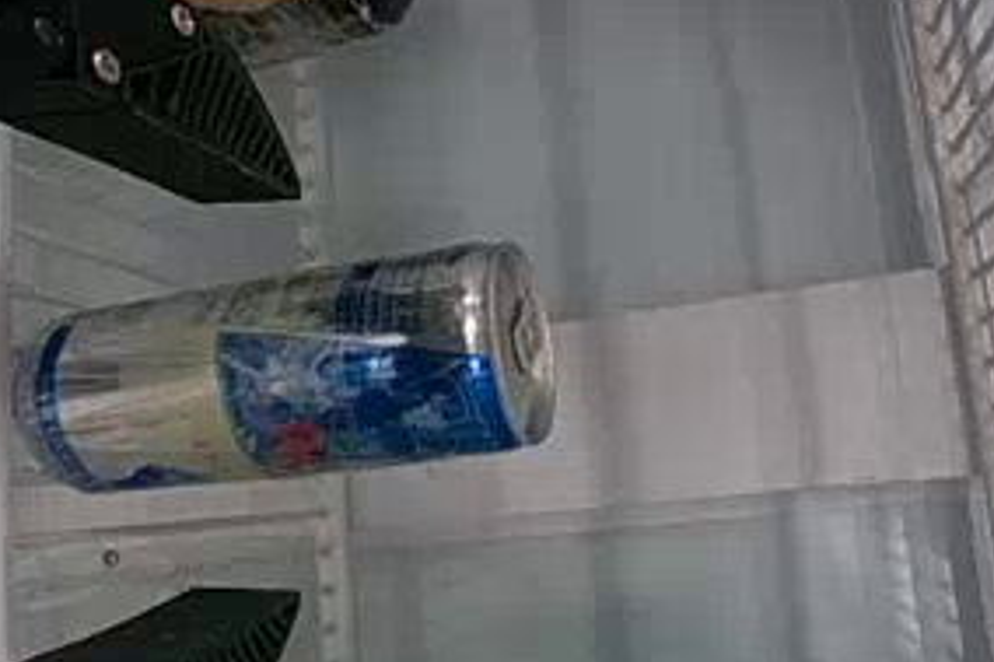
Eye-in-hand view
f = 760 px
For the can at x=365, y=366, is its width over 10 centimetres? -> no
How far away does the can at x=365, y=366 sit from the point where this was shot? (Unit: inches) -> I'd say 6.8 inches.
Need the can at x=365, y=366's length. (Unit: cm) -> It measures roughly 13.9 centimetres.
